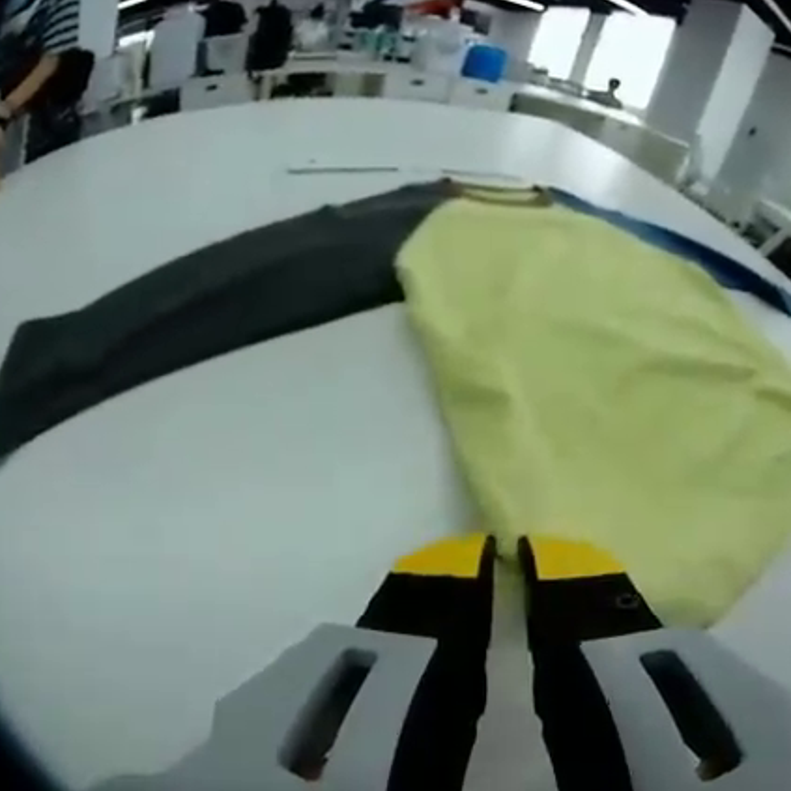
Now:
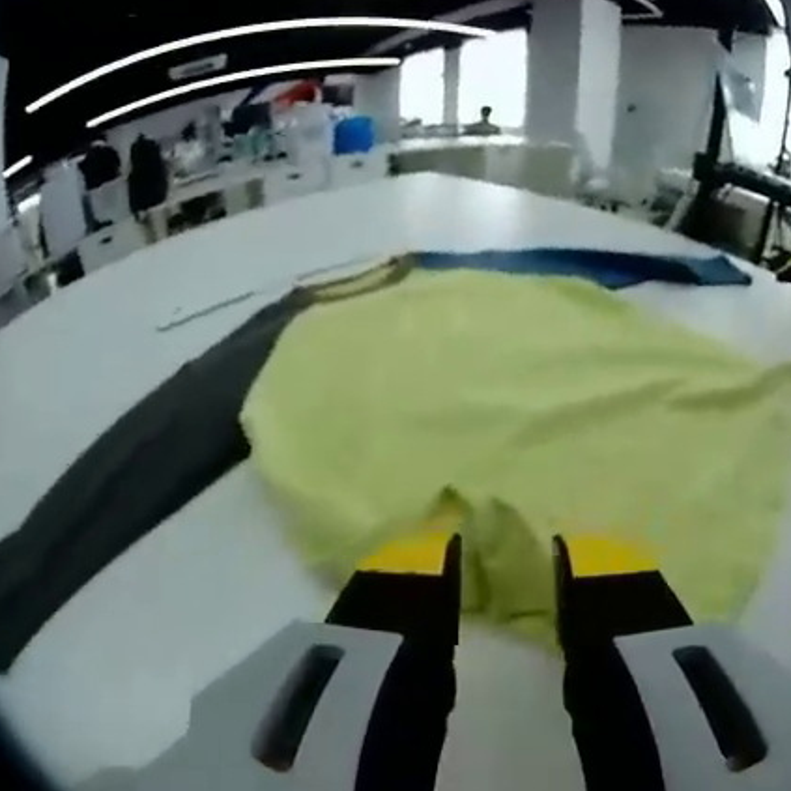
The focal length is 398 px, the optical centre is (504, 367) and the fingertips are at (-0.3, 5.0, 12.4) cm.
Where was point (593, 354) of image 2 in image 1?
[701, 328]
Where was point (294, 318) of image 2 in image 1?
[444, 203]
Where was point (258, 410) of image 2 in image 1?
[415, 265]
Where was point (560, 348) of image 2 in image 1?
[679, 313]
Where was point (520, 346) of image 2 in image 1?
[649, 299]
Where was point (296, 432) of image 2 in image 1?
[450, 295]
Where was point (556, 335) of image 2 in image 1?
[677, 302]
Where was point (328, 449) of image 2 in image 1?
[484, 318]
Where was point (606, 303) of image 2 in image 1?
[716, 295]
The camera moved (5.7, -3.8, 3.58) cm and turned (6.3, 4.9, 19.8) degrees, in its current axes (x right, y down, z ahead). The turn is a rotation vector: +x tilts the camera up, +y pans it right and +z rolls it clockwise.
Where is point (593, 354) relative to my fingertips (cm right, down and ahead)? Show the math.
Same point in image 1: (701, 328)
Lens distortion: too large to triangulate
Depth ≈ 27.4 cm
Right of the camera = (x − centre x) × depth / focal length = (593 − 504) × 27.4 / 398 = 6.1 cm
Down from the camera = (y − centre y) × depth / focal length = (354 − 367) × 27.4 / 398 = -0.9 cm
From the fingertips = (right, down, depth) − fingertips = (6.1, -0.9, 27.4) − (-0.3, 5.0, 12.4) = (6.4, -5.9, 15.0) cm
Between the fingers? no
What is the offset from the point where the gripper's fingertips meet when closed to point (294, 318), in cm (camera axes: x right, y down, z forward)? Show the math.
Same point in image 1: (444, 203)
Lens distortion: too large to triangulate
Depth ≈ 30.3 cm
Right of the camera ≈ -17.9 cm
Down from the camera ≈ -4.1 cm
From the fingertips = (right, down, depth) − fingertips = (-17.9, -4.1, 30.3) − (-0.3, 5.0, 12.4) = (-17.6, -9.1, 17.9) cm
Between the fingers? no
